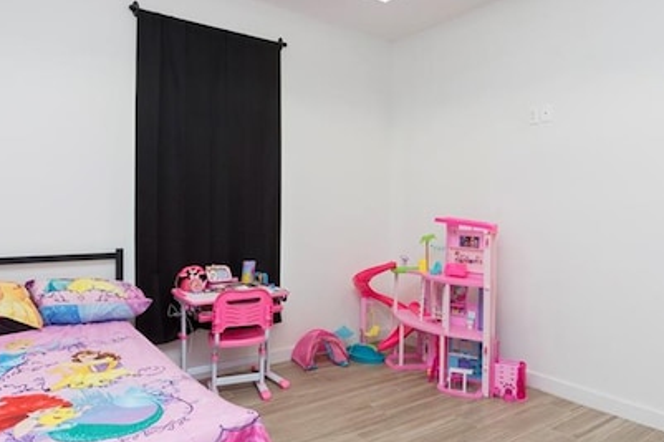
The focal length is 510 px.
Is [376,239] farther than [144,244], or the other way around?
[376,239]

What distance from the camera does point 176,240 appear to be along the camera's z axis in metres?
3.48

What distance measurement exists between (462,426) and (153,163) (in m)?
2.49

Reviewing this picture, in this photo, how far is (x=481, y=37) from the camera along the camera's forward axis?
3732 mm

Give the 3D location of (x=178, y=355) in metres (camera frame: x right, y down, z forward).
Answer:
(-1.04, 0.92, 3.58)

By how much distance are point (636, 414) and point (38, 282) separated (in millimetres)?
3462

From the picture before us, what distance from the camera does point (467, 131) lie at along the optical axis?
385 centimetres

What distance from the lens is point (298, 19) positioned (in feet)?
13.2

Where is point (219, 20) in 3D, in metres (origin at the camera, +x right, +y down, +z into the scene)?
(-0.79, -1.43, 3.66)

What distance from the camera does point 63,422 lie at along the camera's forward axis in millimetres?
1594

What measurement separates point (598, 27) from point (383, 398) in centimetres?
267

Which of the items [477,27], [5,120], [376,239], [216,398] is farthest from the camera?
[376,239]

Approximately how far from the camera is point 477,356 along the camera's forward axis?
11.2ft

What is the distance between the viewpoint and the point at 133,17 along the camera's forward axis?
11.0 ft

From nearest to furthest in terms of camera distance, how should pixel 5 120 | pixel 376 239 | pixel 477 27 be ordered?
pixel 5 120, pixel 477 27, pixel 376 239

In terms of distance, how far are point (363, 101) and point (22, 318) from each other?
296 cm

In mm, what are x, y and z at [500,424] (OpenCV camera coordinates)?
(960, 1149, 2804)

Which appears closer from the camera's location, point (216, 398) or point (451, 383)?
point (216, 398)

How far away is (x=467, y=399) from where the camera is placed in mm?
3169

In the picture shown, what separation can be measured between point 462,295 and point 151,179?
225 cm

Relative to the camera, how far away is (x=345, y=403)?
3155mm

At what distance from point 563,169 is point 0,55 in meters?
3.40
